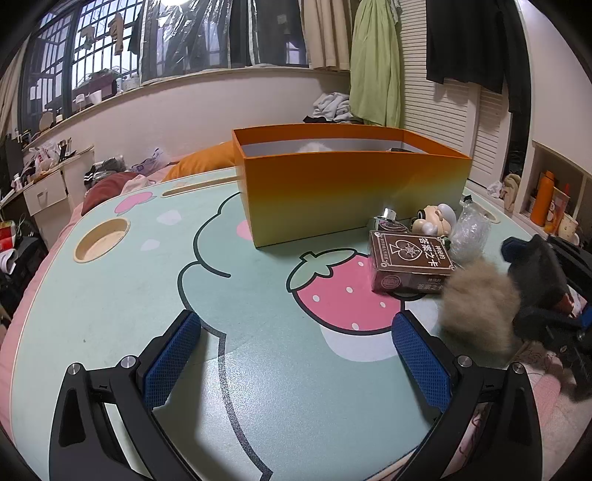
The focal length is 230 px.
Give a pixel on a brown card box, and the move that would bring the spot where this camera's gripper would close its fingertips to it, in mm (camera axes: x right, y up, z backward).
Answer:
[411,261], offset (72, 27, 2)

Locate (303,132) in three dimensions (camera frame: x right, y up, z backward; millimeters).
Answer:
(10, 135, -239)

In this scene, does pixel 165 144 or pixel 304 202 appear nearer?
pixel 304 202

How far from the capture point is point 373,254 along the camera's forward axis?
13.7 centimetres

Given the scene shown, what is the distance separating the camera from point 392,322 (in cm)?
11.0

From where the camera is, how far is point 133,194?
0.261m

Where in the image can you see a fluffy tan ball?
(477, 311)

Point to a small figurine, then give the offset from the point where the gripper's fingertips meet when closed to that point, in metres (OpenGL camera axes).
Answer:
[437, 218], offset (0.113, 0.059, -0.024)

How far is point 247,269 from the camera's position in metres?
0.152

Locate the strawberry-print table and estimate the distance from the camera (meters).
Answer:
(148,296), 0.128 meters

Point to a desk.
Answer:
(44,189)

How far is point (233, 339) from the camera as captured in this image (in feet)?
0.359

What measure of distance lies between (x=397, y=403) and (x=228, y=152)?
1.213 ft

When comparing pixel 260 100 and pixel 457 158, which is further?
pixel 260 100

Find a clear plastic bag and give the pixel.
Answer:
[470, 229]

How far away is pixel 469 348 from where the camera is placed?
95 mm

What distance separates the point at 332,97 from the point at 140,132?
1278mm

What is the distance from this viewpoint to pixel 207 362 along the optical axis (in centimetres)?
9.8

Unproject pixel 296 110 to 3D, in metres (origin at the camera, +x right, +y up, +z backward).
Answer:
(0.007, 0.935, -1.335)

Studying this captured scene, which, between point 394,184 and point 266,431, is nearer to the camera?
point 266,431

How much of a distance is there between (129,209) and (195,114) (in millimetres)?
1273

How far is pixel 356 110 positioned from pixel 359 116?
0.041 meters

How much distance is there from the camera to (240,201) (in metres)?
0.227
